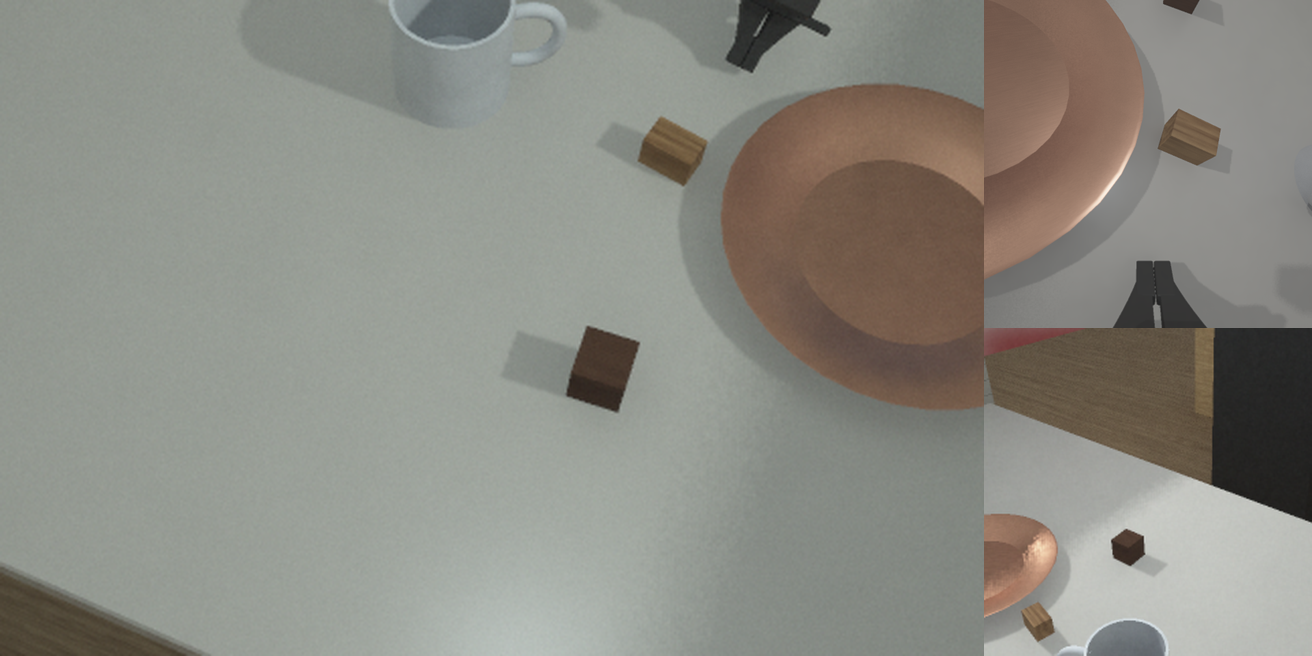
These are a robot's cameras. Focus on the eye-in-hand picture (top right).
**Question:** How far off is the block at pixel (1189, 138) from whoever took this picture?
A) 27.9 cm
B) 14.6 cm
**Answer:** B) 14.6 cm

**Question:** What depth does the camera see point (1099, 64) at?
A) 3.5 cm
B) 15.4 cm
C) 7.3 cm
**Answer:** B) 15.4 cm

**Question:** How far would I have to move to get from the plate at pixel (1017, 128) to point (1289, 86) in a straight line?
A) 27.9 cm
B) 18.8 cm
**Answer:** A) 27.9 cm

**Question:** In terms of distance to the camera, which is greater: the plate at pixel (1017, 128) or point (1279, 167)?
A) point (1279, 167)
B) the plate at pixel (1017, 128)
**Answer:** A) point (1279, 167)

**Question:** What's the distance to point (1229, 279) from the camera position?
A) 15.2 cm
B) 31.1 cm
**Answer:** A) 15.2 cm

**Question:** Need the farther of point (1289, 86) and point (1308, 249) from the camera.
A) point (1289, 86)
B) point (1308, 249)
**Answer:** A) point (1289, 86)

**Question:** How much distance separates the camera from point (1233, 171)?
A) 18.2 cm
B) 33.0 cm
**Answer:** A) 18.2 cm

